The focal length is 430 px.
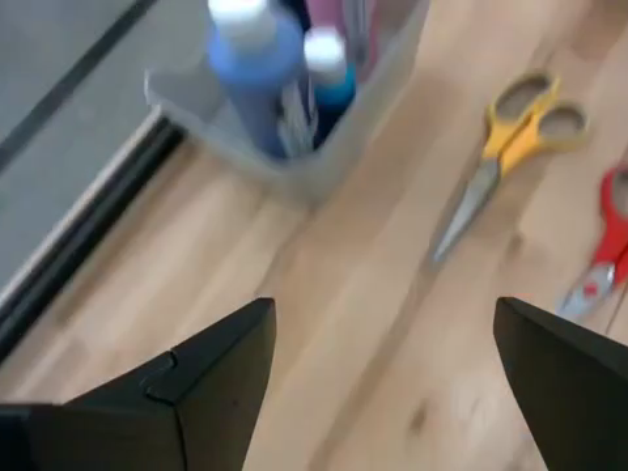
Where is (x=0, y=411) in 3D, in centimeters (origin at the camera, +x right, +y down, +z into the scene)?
(-2.6, 1.5, 3.7)

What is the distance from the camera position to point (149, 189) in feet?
1.19

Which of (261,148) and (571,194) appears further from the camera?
(571,194)

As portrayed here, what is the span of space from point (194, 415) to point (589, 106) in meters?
0.39

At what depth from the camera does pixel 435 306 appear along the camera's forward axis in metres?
0.30

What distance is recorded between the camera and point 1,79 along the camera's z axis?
1.57m

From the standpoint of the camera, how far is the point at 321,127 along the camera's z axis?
0.28 metres

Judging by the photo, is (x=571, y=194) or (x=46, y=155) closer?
(x=571, y=194)

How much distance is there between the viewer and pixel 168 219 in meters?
0.35

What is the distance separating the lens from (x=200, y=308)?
1.059ft

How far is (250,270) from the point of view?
32.7cm

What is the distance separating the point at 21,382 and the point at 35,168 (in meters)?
1.33

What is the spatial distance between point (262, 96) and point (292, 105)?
18mm

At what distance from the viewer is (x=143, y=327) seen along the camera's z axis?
32.5 cm

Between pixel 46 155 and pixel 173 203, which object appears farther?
pixel 46 155

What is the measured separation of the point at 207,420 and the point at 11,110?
182.0 cm

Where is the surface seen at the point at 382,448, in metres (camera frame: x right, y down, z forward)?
(0.046, 0.141, 0.275)
